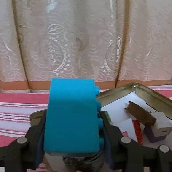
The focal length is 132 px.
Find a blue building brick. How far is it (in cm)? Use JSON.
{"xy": [72, 118], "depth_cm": 8.9}
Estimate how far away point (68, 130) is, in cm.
8.4
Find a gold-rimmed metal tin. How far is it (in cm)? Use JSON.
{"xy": [161, 101], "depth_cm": 26.9}
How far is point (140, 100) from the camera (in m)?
0.321
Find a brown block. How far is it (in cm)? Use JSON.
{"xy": [140, 113], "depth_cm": 23.3}
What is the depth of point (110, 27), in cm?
31.5
